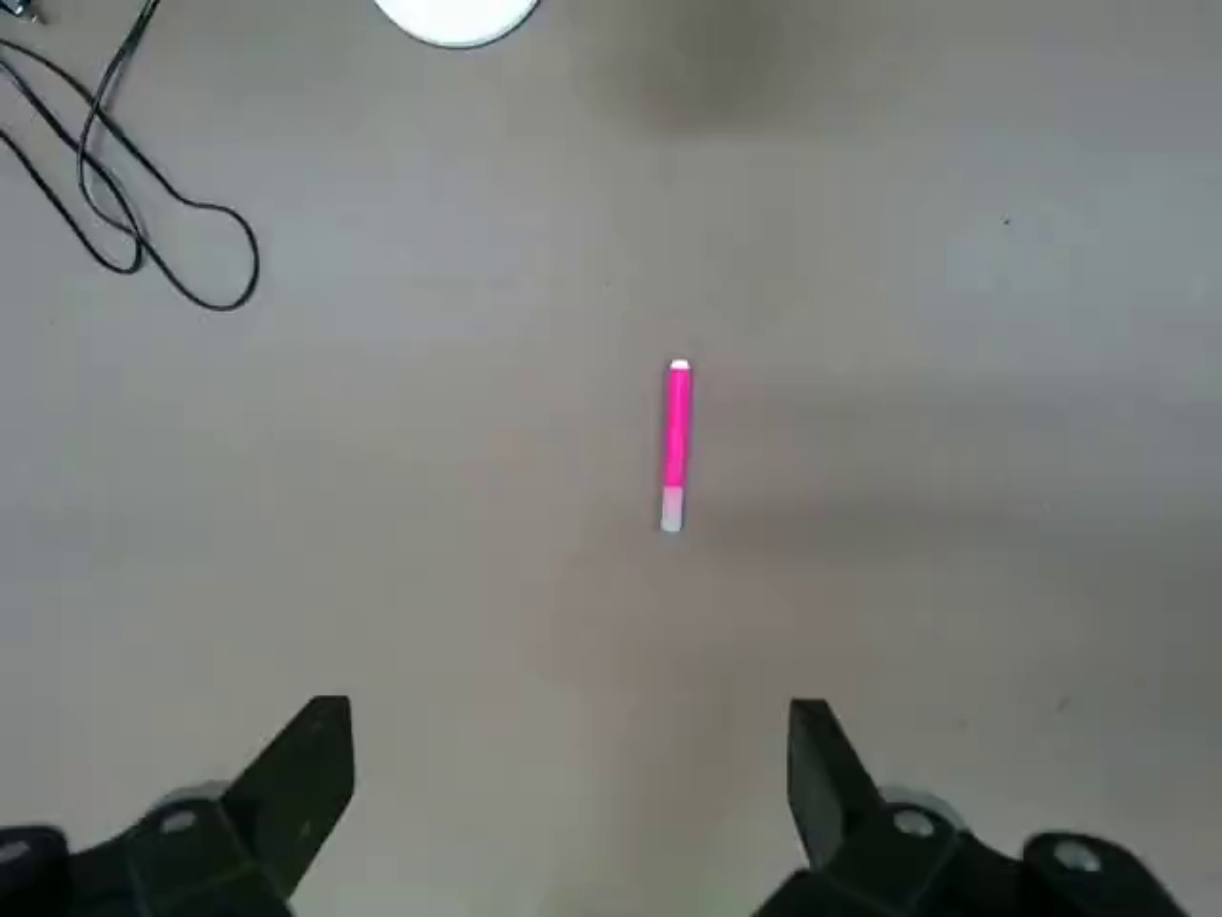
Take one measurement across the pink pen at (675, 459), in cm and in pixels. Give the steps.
Physical size ≈ 13.5 cm
Edge pixels: (673, 532), (680, 360)
Apparent size = √((680 - 673)² + (532 - 360)²) = 172 px
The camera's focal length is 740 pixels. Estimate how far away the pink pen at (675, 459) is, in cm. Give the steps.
Distance = focal length · physical size / apparent size = 740 · 13.5 / 172 = 58.1 cm
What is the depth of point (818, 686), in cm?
62.2
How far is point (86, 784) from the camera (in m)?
0.65
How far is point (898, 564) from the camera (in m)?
0.60
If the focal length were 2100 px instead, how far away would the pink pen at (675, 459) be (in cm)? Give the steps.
Distance = focal length · physical size / apparent size = 2100 · 13.5 / 172 = 164.8 cm
